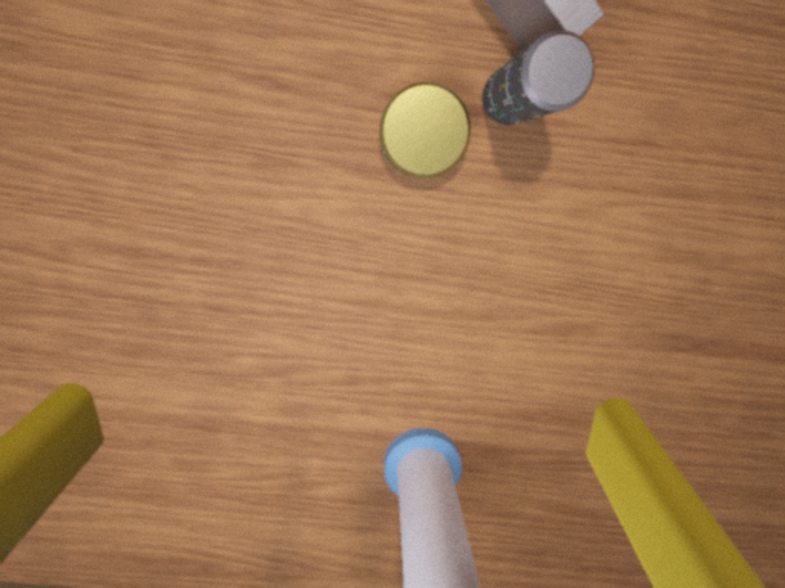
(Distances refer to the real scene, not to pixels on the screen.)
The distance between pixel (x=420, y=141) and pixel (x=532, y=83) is 12.5 cm.
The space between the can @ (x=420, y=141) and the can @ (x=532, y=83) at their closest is 2.1 cm.
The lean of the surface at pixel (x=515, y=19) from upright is 0 deg.
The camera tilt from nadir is 15 deg.
